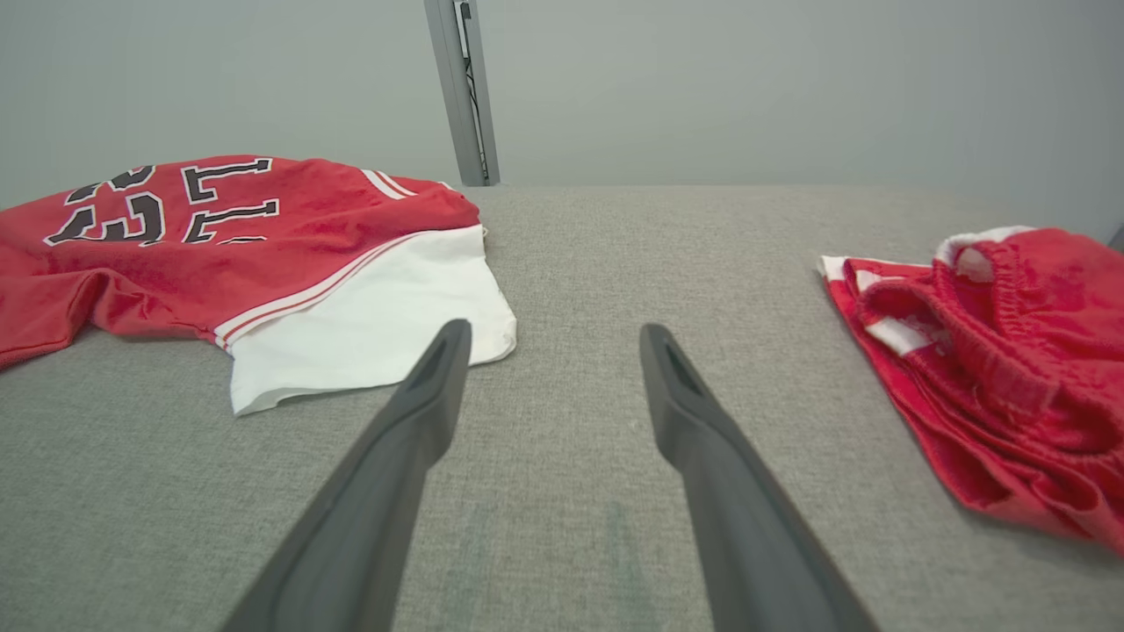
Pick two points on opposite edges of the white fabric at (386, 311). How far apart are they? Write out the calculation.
True size ≈ 13.5 cm
Opposite edges: (229, 347), (498, 287)
Size in the image = sqrt((498 - 229)^2 + (347 - 287)^2) = 276 px
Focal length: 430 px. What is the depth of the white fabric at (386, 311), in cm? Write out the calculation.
Depth = focal length * true size / size in the image = 430 * 13.5 / 276 = 21.0 cm
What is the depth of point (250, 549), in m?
0.145
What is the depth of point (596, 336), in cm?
21.4
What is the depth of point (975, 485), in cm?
14.3
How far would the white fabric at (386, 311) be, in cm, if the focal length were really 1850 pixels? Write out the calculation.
Depth = focal length * true size / size in the image = 1850 * 13.5 / 276 = 90.5 cm
